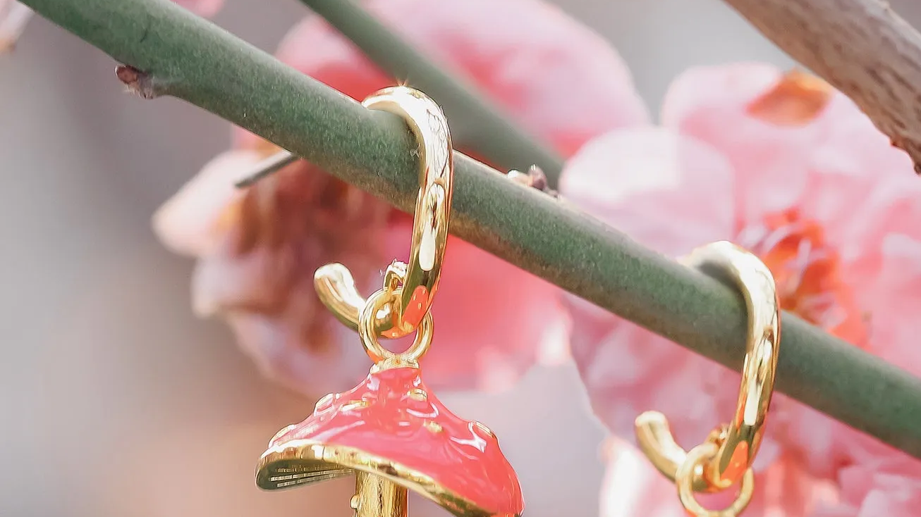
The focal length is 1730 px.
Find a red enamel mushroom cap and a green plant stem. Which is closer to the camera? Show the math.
Red enamel mushroom cap: pixel (398, 448), depth ~ 8.1 cm
Green plant stem: pixel (395, 53), depth ~ 10.7 cm
Comparison: 8.1 < 10.7
Closer to the camera: red enamel mushroom cap
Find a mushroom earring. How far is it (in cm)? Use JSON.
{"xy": [396, 416], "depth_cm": 8.3}
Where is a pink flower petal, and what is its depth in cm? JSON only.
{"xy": [488, 55], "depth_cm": 12.0}
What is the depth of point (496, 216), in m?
0.09
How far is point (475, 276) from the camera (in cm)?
11.7
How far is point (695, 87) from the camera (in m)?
0.11
